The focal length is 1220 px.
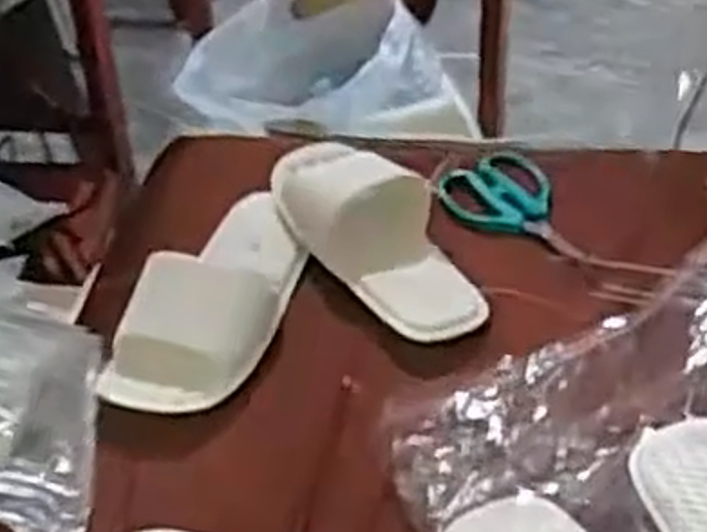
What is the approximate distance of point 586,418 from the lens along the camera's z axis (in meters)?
0.77

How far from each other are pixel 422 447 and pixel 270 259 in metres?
0.22

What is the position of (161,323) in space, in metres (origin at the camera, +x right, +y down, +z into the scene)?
(-0.134, 0.040, 0.859)

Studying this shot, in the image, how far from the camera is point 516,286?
0.90m

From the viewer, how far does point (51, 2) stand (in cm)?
153.0

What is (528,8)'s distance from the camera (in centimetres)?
275.0

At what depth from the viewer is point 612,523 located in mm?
686

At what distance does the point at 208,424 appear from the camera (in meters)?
0.85

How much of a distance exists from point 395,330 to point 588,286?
0.484 ft

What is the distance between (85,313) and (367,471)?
0.960ft

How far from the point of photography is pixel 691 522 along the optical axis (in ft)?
2.21

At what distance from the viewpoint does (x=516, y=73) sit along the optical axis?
8.598ft

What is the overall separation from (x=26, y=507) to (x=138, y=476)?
389mm

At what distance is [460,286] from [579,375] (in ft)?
0.43

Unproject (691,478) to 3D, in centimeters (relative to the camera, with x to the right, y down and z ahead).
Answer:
(19.2, 12.0, 68.8)

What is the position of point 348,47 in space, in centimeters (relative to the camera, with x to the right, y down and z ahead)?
(-0.6, -25.8, 143.2)

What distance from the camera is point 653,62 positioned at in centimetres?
259.3
